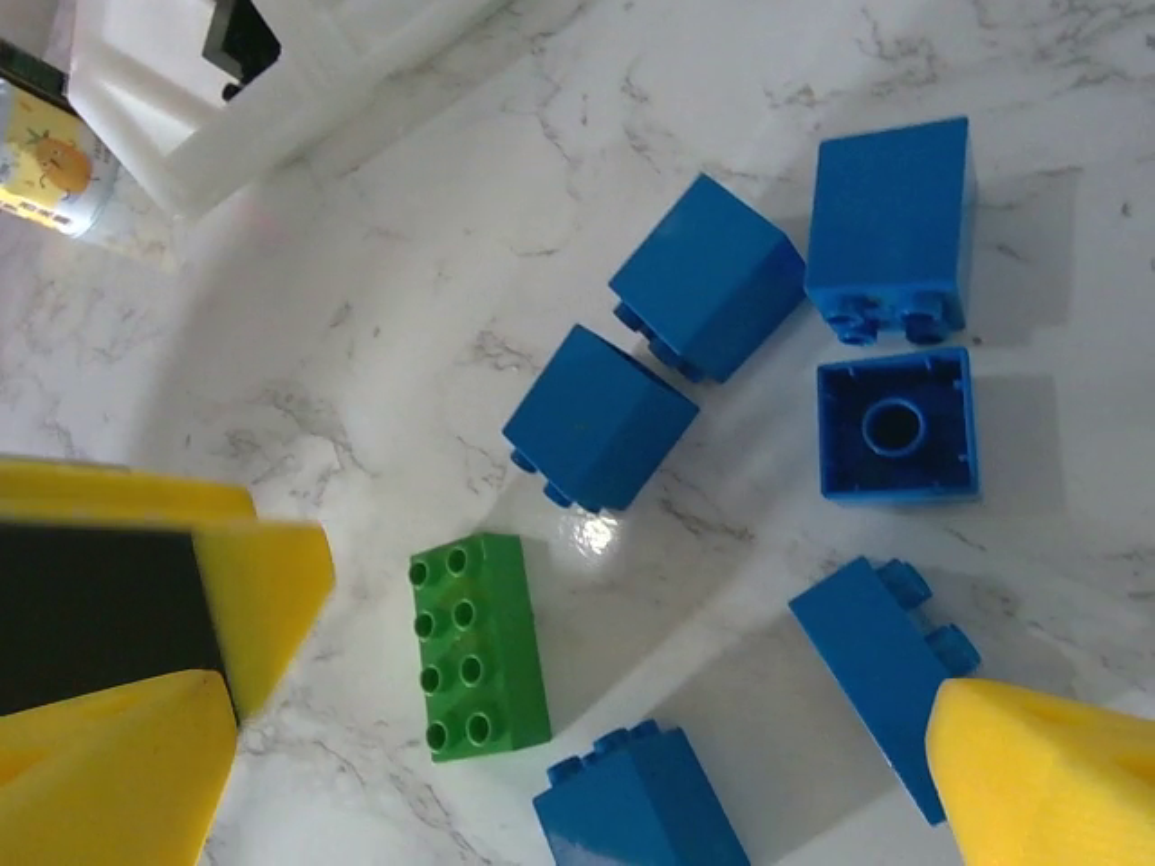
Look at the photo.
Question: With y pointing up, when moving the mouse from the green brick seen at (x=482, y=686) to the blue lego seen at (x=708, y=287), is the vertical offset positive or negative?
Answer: positive

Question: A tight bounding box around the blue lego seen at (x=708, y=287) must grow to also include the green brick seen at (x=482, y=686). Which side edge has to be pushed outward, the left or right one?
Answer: left

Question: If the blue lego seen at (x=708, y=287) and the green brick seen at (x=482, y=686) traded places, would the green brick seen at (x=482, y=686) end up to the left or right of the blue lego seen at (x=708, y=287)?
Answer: right

